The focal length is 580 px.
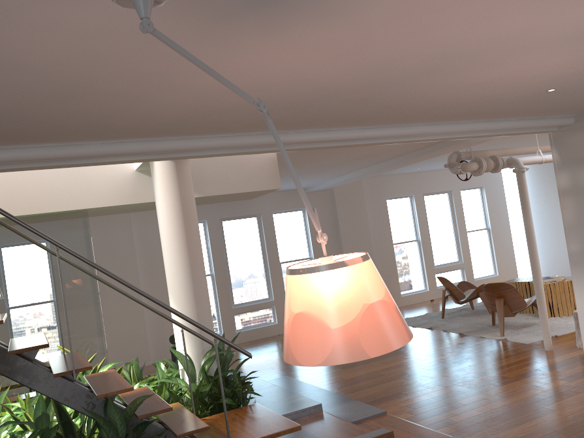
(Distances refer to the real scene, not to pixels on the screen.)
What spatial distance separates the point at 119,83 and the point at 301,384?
482cm

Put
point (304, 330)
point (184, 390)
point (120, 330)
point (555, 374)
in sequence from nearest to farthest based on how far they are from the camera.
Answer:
point (304, 330), point (184, 390), point (555, 374), point (120, 330)

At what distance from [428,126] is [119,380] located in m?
2.56

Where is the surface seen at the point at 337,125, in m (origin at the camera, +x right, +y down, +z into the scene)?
(0.27, -0.56, 3.47)

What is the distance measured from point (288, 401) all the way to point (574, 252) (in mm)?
2657

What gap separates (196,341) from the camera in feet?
15.5

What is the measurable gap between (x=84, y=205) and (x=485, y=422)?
392 cm

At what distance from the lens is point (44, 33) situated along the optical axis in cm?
158

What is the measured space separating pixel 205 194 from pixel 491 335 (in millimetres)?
4625

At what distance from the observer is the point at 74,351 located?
5.22m

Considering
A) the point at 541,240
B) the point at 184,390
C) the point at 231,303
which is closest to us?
the point at 184,390

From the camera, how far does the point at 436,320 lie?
31.9 feet

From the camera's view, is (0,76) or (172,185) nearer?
(0,76)

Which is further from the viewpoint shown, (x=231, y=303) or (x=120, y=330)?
(x=231, y=303)

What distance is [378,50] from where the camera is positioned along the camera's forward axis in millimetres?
2150

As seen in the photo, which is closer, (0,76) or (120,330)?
(0,76)

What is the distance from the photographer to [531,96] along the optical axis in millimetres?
3489

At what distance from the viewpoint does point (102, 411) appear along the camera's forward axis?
343 cm

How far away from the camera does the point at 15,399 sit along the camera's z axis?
4985mm

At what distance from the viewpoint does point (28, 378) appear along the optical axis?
3.28m

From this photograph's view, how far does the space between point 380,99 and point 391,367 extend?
4.82 metres

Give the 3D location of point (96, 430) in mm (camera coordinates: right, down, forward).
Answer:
(-1384, 1501, 4124)

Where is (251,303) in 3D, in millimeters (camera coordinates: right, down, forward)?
(-759, 1583, 10882)
